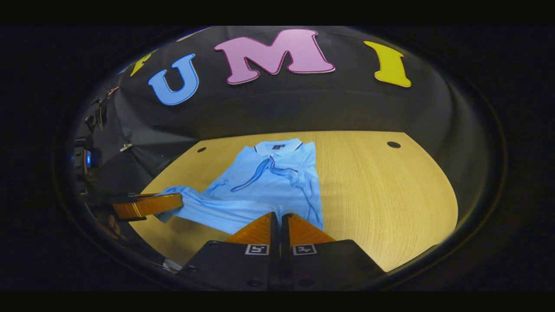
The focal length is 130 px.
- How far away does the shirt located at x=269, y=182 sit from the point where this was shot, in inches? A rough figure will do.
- 14 inches
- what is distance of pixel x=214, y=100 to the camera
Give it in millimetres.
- 480 millimetres
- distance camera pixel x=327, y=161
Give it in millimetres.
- 387 millimetres
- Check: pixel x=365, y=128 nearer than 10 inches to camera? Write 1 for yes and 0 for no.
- 0
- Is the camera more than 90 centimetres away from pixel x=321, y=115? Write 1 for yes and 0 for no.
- 0
